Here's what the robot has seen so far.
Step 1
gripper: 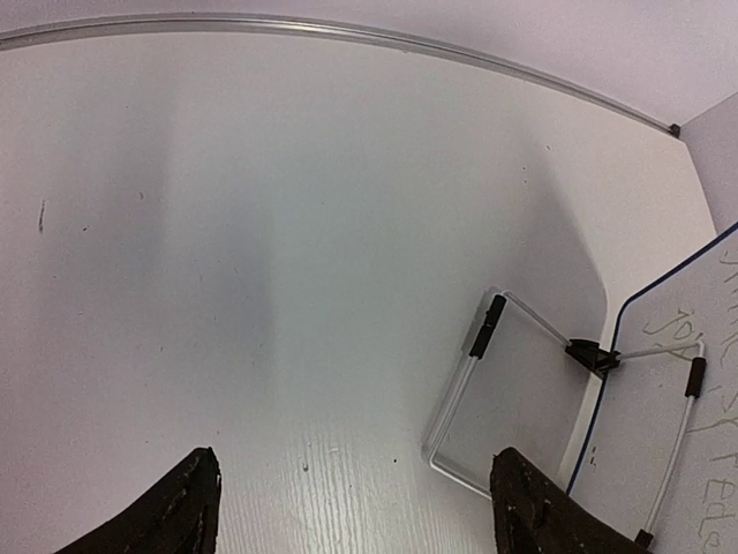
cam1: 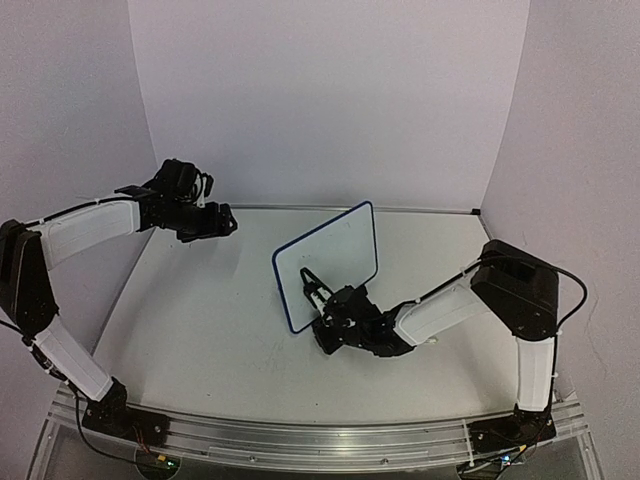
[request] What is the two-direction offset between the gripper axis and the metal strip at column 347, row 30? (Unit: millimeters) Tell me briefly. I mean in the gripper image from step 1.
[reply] I'd say 14 mm to the left and 160 mm up.
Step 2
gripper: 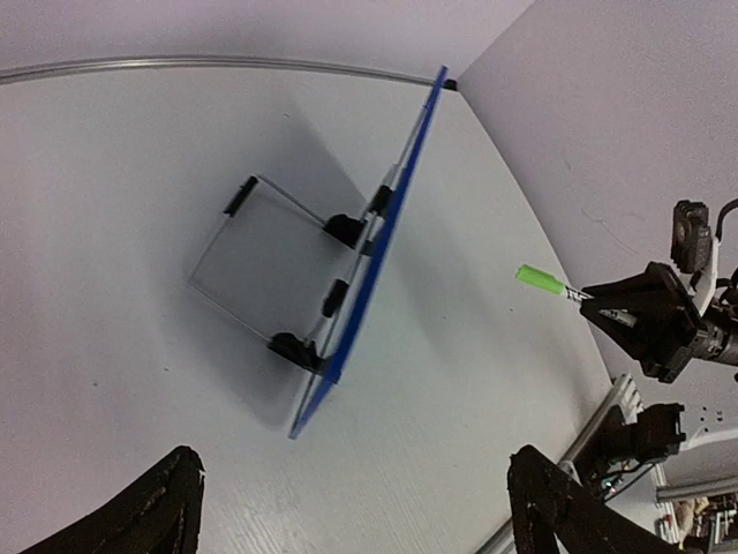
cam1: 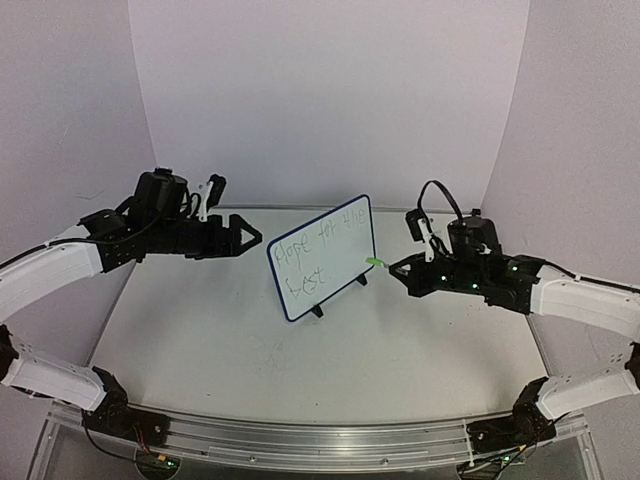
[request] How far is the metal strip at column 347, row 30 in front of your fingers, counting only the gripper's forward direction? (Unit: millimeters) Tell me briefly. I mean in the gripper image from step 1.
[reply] 378 mm from the fingertips.
